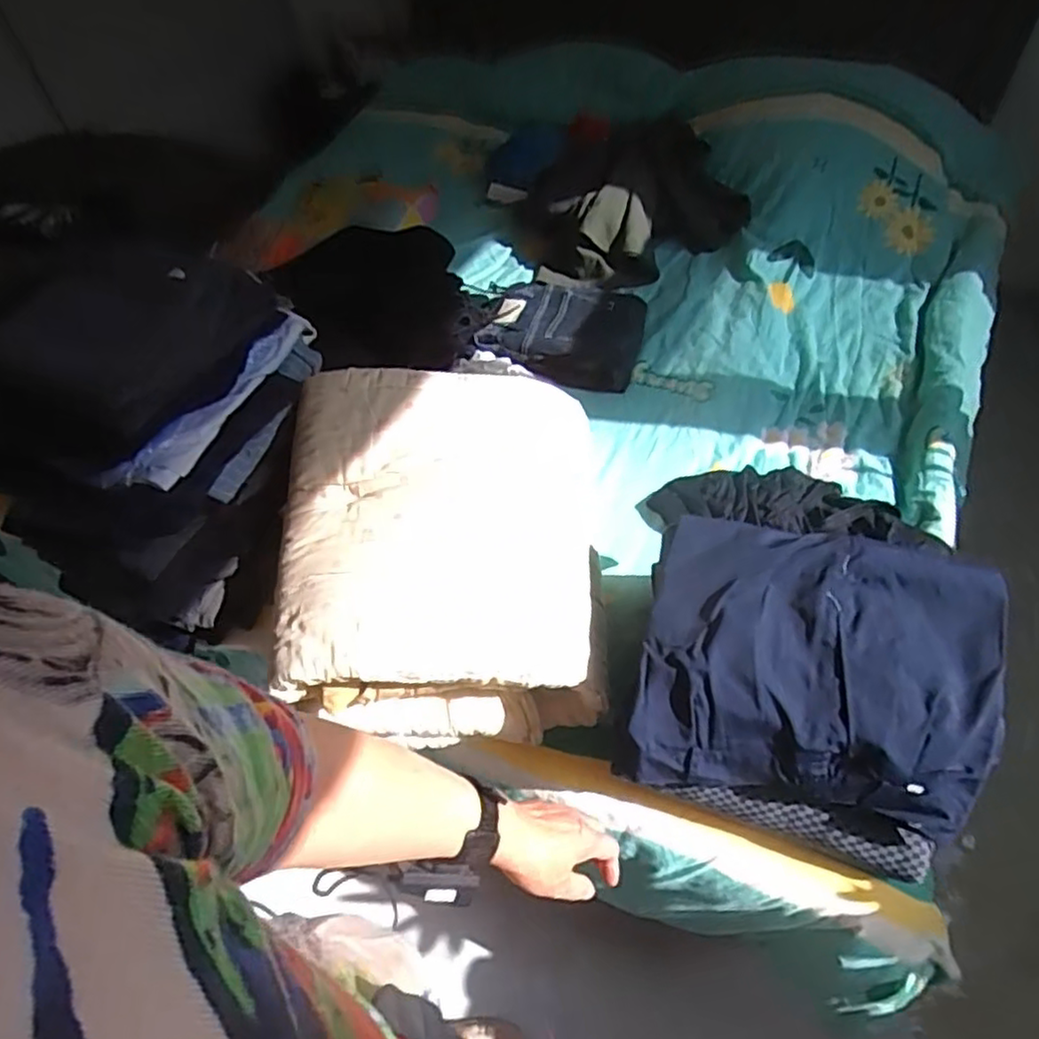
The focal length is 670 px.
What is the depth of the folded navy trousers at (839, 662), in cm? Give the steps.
Edges: (643, 642), (1005, 711)
True size ≈ 41.7 cm
Size in pixels = sqrt((1005 - 643)^2 + (711 - 642)^2) = 369 px
Depth = focal length * true size / size in pixels = 670 * 41.7 / 369 = 75.7 cm
